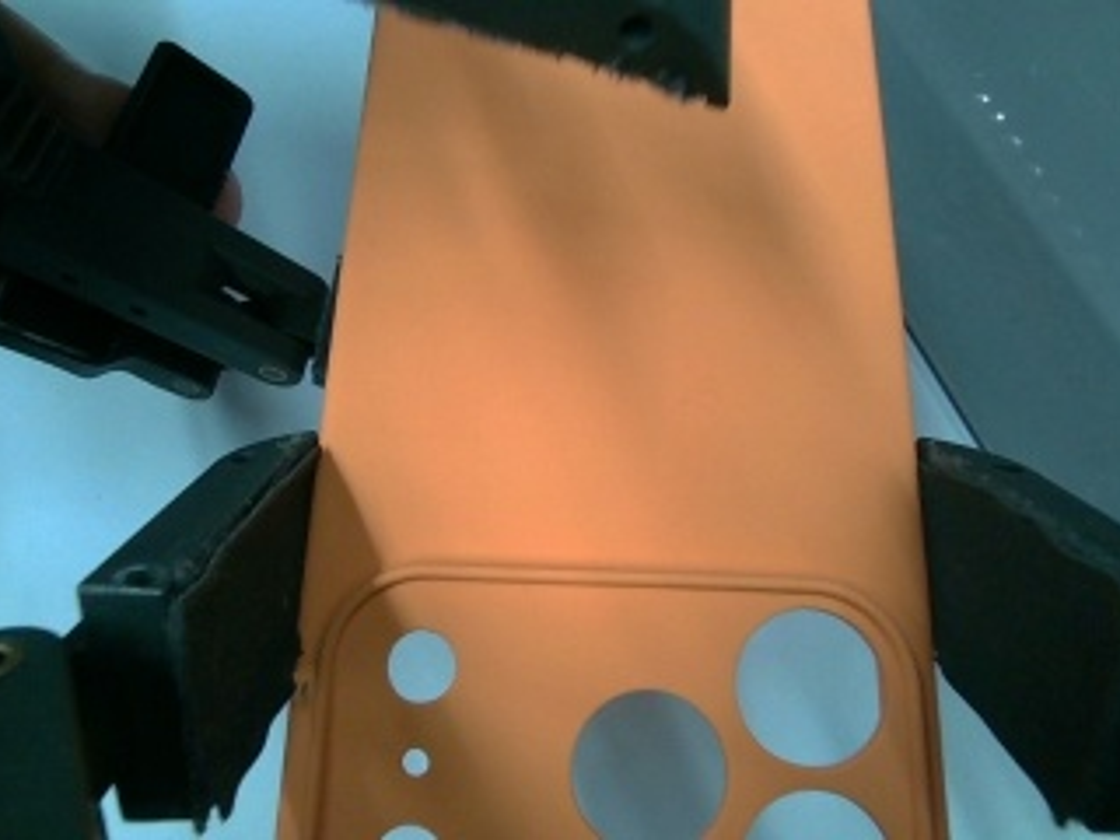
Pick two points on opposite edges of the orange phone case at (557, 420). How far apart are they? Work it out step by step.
Physical size: about 6.4 cm
Edges: (327, 420), (908, 420)
Size in the image = 908 - 327 = 581 px
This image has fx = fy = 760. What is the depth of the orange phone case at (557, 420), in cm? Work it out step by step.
Depth = focal length * physical size / size in the image = 760 * 6.4 / 581 = 8.4 cm
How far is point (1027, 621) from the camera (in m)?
0.07
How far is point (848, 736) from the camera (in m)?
0.15
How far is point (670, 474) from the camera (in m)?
0.08
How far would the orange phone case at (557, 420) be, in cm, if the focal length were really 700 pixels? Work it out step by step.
Depth = focal length * physical size / size in the image = 700 * 6.4 / 581 = 7.7 cm
